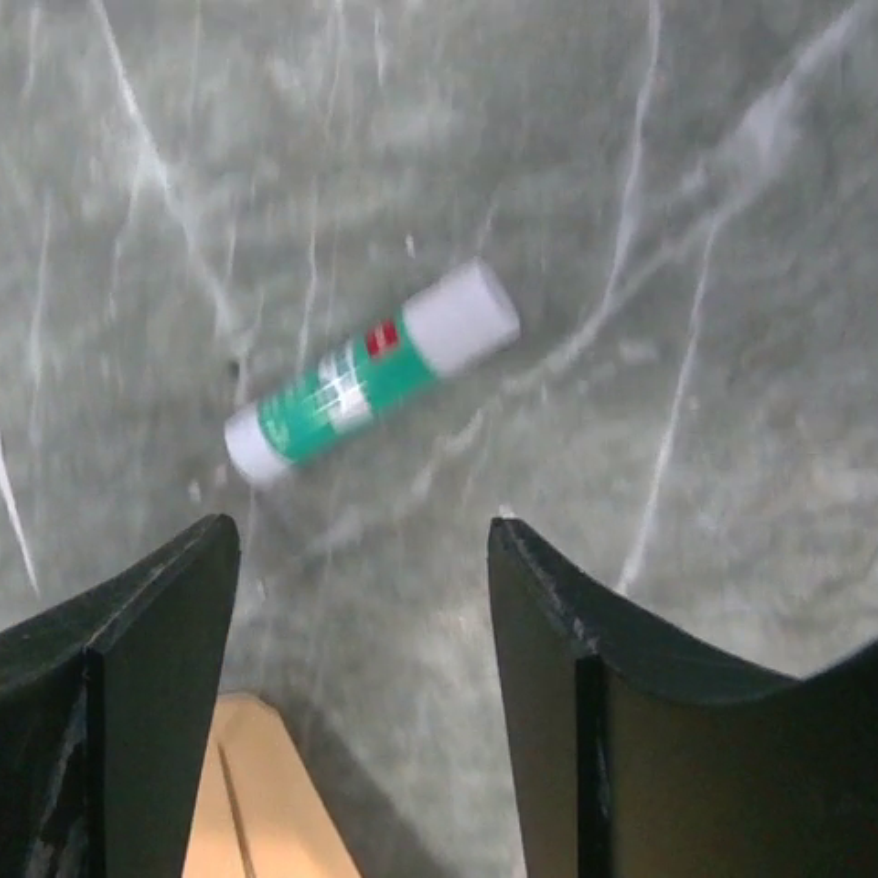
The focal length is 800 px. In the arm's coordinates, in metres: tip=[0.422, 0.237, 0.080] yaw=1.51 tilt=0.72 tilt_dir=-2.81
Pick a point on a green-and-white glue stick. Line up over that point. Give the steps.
Green-and-white glue stick: at (456, 321)
Going straight down, the gripper lands at: (453, 453)
Offset right in the image ≈ 0.005 m
Offset up in the image ≈ 0.036 m
Image right, in the arm's axes = (cos(yaw), sin(yaw)) = (cos(1.51), sin(1.51)) = (0.061, 0.998)
Image up, in the arm's axes = (-sin(yaw), cos(yaw)) = (-0.998, 0.061)
Move = offset right · image right + offset up · image up = 0.005 · (0.061, 0.998) + 0.036 · (-0.998, 0.061) = (-0.036, 0.007) m
New position = tip + move = (0.422, 0.237) + (-0.036, 0.007) = (0.386, 0.244) m
Distance to move = √((-0.036)² + 0.007²) = 0.037 m
Lined up before the move (within 0.02 m)? 0.037 ≥ 0.02, so no
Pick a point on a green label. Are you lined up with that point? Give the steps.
Green label: at (364, 379)
Going straight down, the gripper lands at: (453, 453)
Offset right in the image ≈ -0.017 m
Offset up in the image ≈ 0.022 m
Image right, in the arm's axes = (cos(yaw), sin(yaw)) = (cos(1.51), sin(1.51)) = (0.061, 0.998)
Image up, in the arm's axes = (-sin(yaw), cos(yaw)) = (-0.998, 0.061)
Move = offset right · image right + offset up · image up = -0.017 · (0.061, 0.998) + 0.022 · (-0.998, 0.061) = (-0.023, -0.016) m
New position = tip + move = (0.422, 0.237) + (-0.023, -0.016) = (0.399, 0.221) m
Distance to move = √((-0.023)² + (-0.016)²) = 0.028 m
Lined up (within 0.02 m)? 0.028 ≥ 0.02, so no
